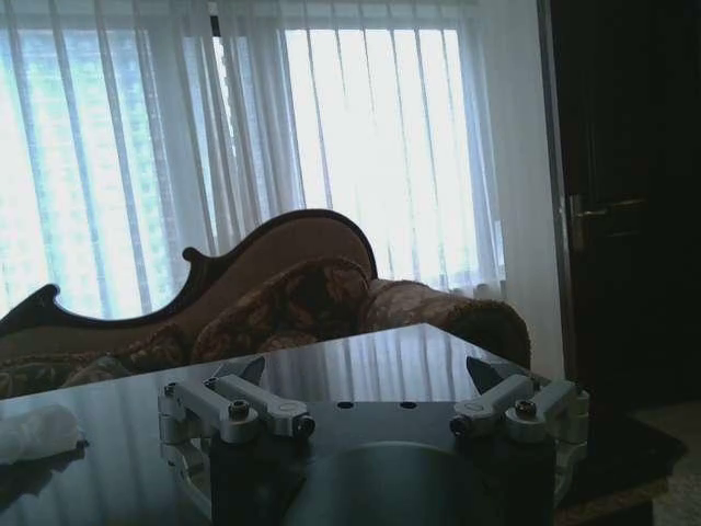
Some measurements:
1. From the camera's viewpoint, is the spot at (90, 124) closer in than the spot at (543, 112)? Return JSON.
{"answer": false}
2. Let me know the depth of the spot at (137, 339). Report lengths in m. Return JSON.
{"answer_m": 1.72}
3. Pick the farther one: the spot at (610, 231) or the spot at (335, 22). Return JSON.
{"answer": "spot at (335, 22)"}
